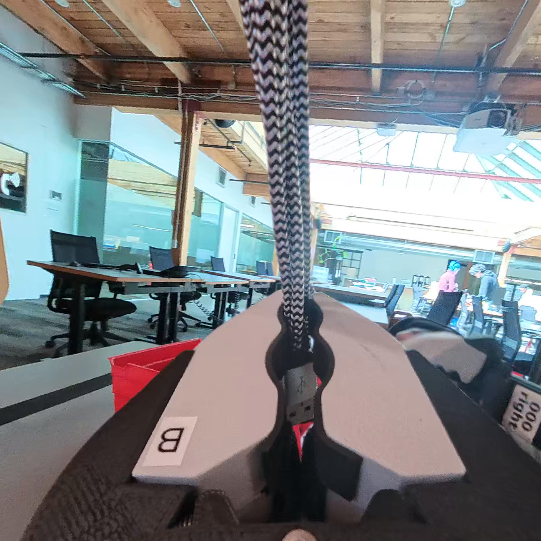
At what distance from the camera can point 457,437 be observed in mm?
62

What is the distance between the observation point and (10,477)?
0.354m

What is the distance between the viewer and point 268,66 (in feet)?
0.253

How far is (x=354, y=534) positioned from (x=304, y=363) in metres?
0.073

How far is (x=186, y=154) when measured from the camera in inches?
200.85

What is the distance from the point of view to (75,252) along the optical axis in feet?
10.270

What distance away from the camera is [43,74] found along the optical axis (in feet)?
16.416

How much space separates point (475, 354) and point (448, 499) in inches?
8.21

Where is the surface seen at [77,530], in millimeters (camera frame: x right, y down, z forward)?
(-32, 44, 53)

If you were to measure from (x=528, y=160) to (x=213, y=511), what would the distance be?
6.320 metres

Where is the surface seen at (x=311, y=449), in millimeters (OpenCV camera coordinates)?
(14, 59, 100)

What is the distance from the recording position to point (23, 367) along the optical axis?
2.224ft

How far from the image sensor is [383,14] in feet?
11.378

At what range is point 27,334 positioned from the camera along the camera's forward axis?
11.013 ft

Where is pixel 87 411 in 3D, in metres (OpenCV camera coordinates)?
(-0.276, 0.223, 0.518)
